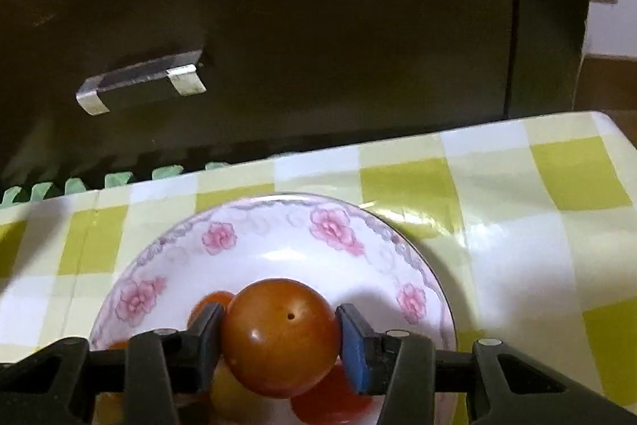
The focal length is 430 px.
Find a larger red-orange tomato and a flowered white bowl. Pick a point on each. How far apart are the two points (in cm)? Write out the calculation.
Larger red-orange tomato: at (280, 331), depth ≈ 12.0 cm
Flowered white bowl: at (325, 244), depth ≈ 22.3 cm
Gap in the image plane ≈ 3.0 cm
Depth gap = 22.3 − 12.0 = 10.3 cm
Straight-line distance = √(gap in the image plane² + depth gap²) = √(3.0² + 10.3²) = 10.7 cm
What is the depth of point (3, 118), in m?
0.293
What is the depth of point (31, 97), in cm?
27.4
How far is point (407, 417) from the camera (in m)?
0.062
